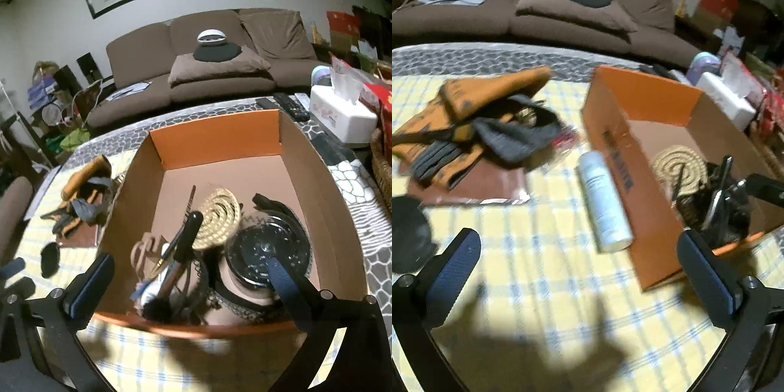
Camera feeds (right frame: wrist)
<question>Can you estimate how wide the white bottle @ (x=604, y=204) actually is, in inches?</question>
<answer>1.5 inches.</answer>
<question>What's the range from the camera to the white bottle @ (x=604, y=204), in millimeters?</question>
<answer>241 millimeters.</answer>
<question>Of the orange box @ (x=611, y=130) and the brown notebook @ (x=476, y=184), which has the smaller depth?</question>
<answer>The brown notebook.</answer>
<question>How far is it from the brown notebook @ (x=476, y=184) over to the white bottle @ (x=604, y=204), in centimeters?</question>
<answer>13.7 centimeters.</answer>
